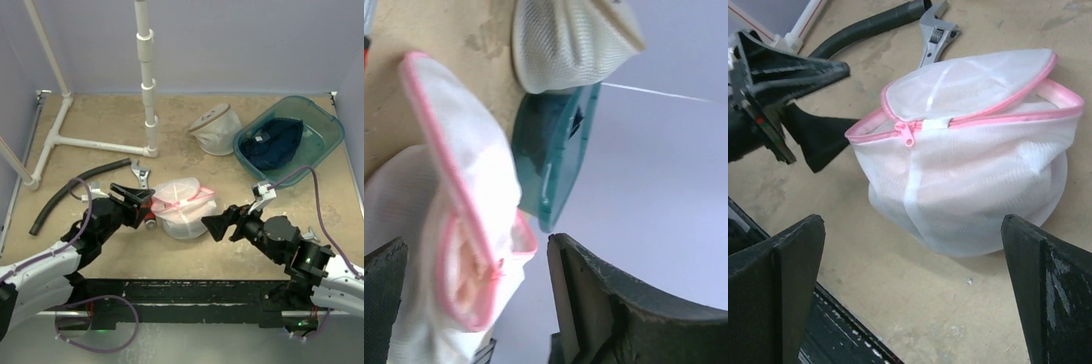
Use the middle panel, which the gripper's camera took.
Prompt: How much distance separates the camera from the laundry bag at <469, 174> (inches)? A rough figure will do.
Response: About 7 in

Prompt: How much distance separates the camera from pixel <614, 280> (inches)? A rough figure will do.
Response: About 4 in

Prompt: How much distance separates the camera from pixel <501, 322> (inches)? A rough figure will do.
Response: About 31 in

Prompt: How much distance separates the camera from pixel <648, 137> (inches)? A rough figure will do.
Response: About 35 in

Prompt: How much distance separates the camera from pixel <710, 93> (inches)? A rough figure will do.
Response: About 35 in

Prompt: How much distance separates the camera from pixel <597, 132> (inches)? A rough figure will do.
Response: About 36 in

